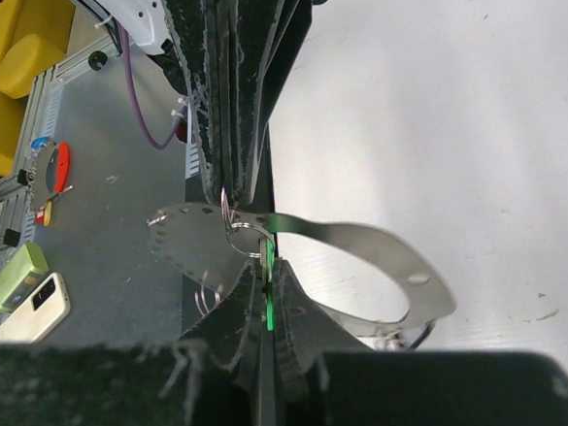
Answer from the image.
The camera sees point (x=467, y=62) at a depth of 45 cm.
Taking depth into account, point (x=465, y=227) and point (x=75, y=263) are 55 cm apart.
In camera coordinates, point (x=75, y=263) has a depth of 64 cm.
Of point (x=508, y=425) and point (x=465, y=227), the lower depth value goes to point (x=508, y=425).
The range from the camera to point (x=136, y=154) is 66 cm.
